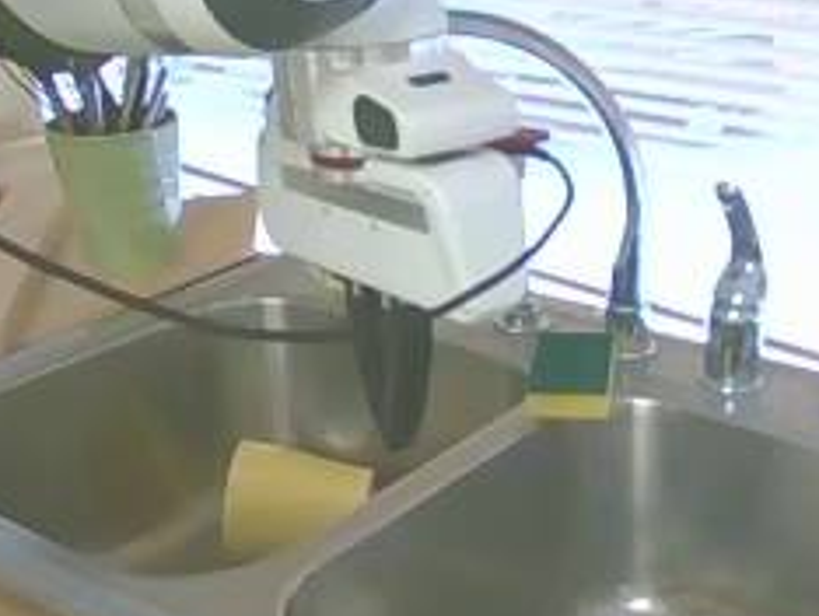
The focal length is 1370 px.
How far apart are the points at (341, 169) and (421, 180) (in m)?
0.068
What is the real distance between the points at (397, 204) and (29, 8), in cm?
18.3
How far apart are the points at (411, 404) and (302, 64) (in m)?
0.193
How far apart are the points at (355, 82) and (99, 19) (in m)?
0.115
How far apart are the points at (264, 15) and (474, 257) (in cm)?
14.4
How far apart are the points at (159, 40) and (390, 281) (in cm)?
16.6
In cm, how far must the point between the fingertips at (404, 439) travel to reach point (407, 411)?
2.4
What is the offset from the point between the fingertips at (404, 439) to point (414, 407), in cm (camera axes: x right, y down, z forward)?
0.8, -1.8, -1.5
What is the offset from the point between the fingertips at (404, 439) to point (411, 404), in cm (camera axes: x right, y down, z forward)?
0.6, -2.0, -1.7
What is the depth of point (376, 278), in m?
0.698
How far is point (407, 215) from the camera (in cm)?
66.1
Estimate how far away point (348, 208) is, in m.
0.700
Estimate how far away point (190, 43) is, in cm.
57.2
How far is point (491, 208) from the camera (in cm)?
63.6
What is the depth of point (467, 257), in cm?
63.2
